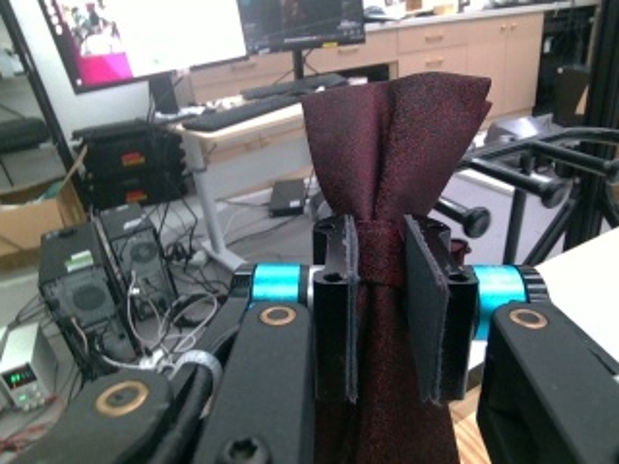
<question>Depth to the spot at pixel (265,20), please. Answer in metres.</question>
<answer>about 1.600 metres</answer>
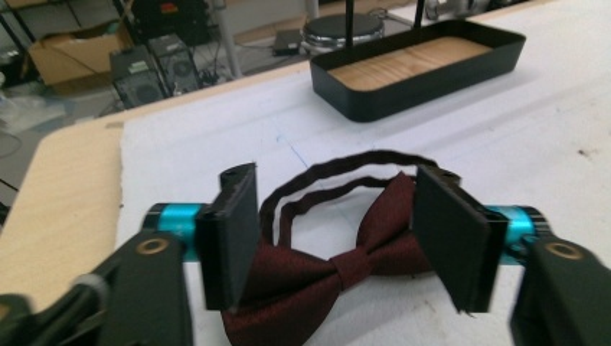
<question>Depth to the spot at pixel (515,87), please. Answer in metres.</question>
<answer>about 0.291 metres</answer>
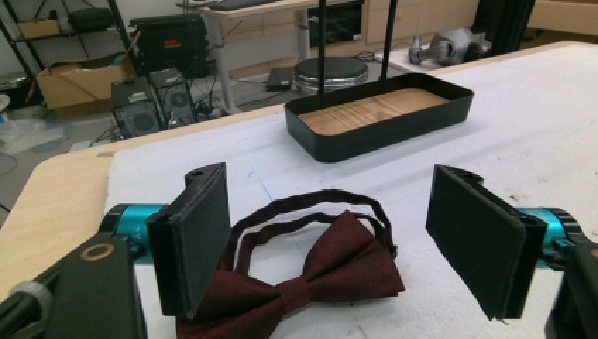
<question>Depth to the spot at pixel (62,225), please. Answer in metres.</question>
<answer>about 0.269 metres</answer>
